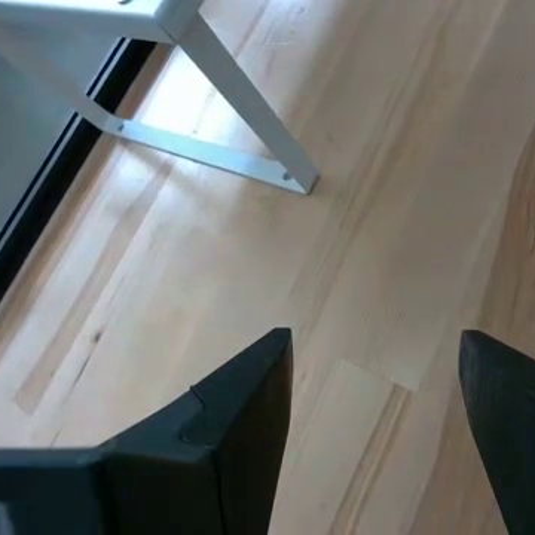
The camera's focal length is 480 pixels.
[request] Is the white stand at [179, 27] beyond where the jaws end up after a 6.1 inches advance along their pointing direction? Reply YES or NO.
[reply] NO
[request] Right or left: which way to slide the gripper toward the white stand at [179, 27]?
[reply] left
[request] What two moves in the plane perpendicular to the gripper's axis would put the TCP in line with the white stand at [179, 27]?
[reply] left 2.7 inches / up 3.1 inches
